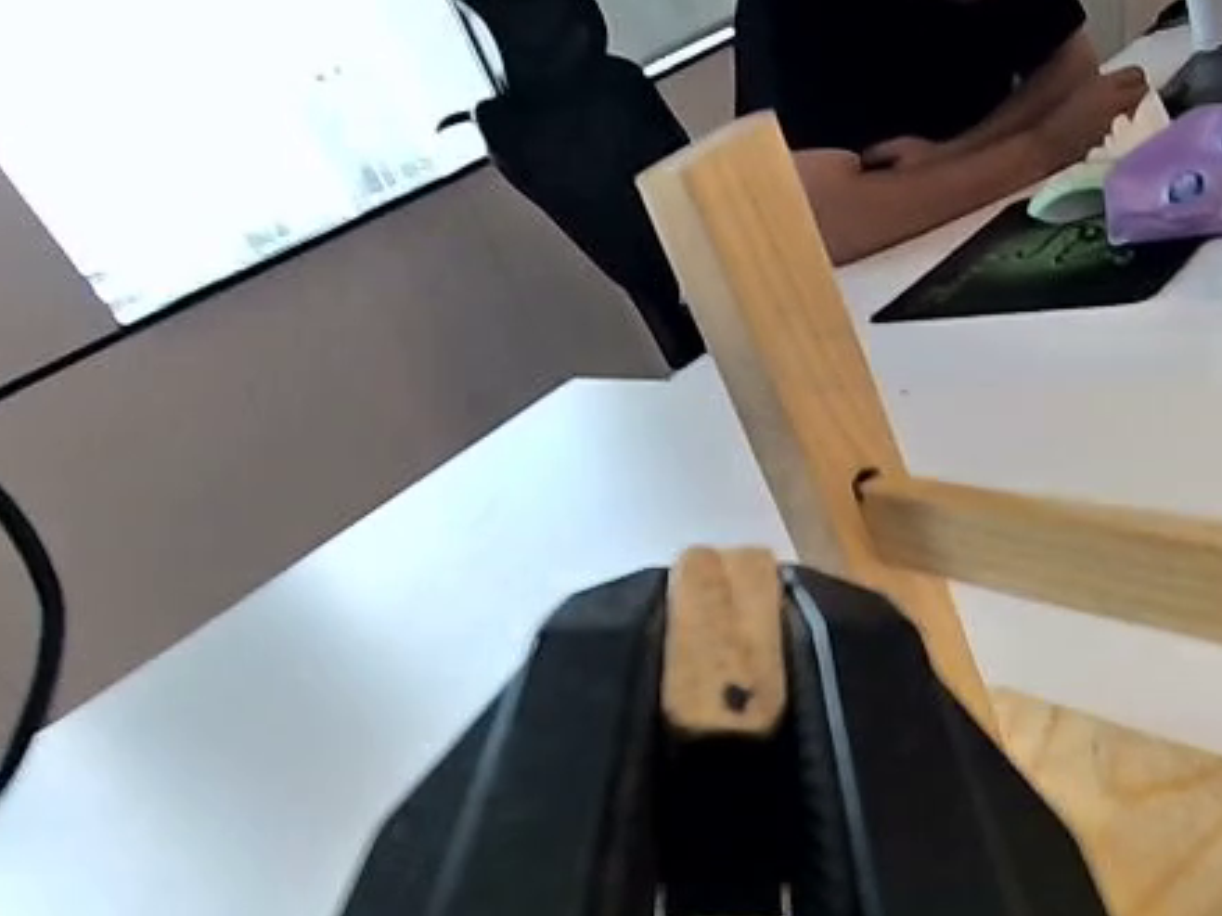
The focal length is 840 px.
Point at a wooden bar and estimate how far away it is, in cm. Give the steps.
Location: (1031, 538)
Opposite edges: (1112, 617), (1127, 509)
Size in pixels = √((1127 − 1112)² + (617 − 509)²) = 109 px
Actual size ≈ 2.4 cm
Depth = focal length × actual size ÷ size in pixels = 840 × 2.4 ÷ 109 = 18.5 cm
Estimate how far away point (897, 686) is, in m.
0.07
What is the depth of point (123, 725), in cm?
62.3
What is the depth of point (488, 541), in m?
0.66
